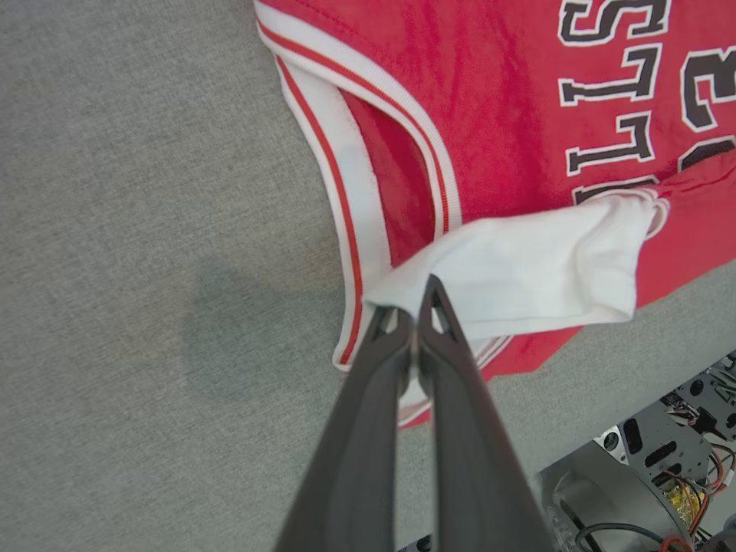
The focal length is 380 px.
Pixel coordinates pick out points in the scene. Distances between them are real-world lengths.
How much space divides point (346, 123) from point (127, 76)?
0.089m

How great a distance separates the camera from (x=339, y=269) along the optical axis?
17.9cm

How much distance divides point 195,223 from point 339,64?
90 millimetres

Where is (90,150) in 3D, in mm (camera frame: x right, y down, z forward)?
(-113, -51, 158)

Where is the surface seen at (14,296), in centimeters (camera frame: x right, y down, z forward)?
(-14.9, 0.9, 16.6)

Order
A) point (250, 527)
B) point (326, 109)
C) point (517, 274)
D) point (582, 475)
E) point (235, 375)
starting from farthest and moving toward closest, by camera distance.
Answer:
point (582, 475)
point (250, 527)
point (235, 375)
point (326, 109)
point (517, 274)

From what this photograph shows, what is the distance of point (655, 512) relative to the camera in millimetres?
375

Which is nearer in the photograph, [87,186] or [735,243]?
[87,186]

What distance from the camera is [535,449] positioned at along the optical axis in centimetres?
23.5

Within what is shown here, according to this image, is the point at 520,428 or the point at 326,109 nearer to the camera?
the point at 326,109

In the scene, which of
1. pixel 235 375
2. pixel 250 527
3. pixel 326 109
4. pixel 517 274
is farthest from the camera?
pixel 250 527

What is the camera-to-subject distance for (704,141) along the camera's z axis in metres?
0.186

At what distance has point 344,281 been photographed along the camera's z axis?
0.181 m

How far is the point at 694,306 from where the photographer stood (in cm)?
22.4

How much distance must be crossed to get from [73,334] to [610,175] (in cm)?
26.6

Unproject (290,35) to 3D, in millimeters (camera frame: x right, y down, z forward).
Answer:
(-30, -92, 142)

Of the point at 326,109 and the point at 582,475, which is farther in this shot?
the point at 582,475

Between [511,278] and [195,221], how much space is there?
5.26 inches

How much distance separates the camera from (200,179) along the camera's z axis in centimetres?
16.4

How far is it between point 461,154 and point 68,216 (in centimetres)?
17.0

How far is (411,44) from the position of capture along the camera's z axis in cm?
15.5

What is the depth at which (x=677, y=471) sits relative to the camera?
563mm

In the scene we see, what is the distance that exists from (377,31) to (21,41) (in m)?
0.141
